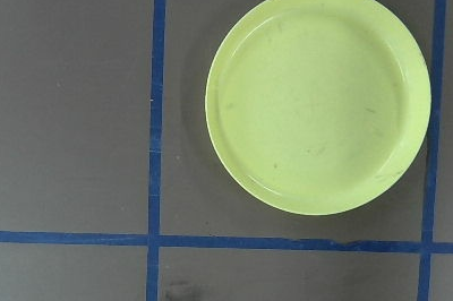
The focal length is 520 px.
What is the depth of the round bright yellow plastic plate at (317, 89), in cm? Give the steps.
Real size ≈ 18.2 cm
Edges: (206, 100), (429, 100)
Apparent size = 429 - 206 = 223 px
Depth = focal length × real size / apparent size = 520 × 18.2 / 223 = 42.4 cm
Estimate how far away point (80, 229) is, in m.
0.452
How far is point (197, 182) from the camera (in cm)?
44.9
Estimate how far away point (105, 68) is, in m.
0.441
